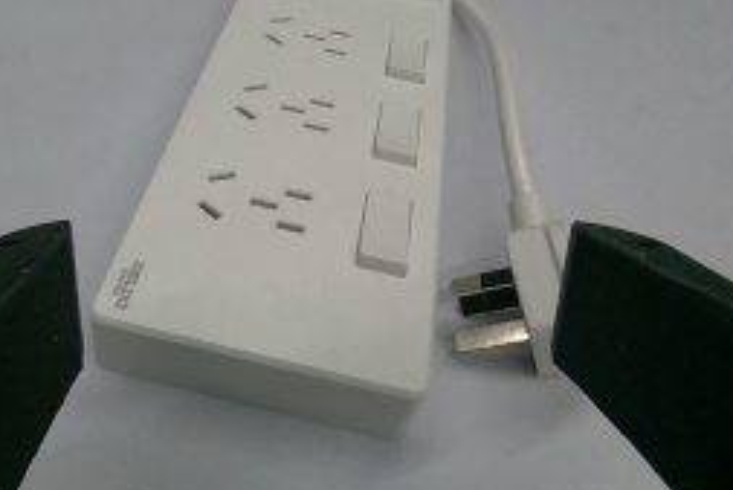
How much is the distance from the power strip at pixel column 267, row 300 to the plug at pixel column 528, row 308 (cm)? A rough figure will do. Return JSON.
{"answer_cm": 7}
